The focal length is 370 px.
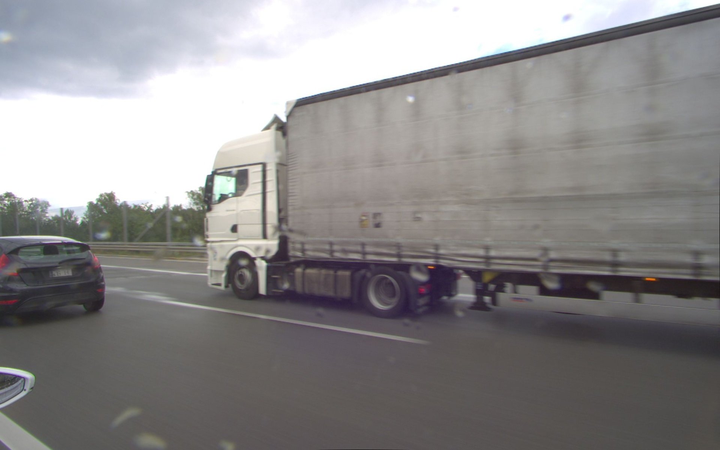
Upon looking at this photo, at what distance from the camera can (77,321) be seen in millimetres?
6096

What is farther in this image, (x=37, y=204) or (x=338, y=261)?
(x=37, y=204)

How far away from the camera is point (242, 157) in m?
8.36

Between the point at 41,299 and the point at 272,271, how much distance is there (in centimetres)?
375

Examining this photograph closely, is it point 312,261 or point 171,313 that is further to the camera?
point 312,261

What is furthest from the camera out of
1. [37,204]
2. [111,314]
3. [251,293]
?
[37,204]

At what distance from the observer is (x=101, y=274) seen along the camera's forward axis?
19.3 ft

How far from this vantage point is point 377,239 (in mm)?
6374

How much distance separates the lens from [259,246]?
800cm

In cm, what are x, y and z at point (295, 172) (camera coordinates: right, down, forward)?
(-132, -116, 747)

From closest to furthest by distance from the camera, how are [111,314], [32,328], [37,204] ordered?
[32,328]
[111,314]
[37,204]

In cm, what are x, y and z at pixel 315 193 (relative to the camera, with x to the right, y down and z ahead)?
(-97, -81, 799)

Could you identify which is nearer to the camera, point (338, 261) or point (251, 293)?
point (338, 261)

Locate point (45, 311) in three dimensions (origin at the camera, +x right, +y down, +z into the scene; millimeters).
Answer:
(-4485, 1085, 5238)

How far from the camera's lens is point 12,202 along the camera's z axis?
245ft

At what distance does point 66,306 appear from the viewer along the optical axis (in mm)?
5396

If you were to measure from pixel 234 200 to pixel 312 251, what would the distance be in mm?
2314

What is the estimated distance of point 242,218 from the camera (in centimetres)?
832

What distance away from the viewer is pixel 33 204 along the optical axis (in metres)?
76.6

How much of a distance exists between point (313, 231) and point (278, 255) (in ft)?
3.18

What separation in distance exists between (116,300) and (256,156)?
12.5 feet

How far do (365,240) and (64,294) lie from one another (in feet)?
13.9

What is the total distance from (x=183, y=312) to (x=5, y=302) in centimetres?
251
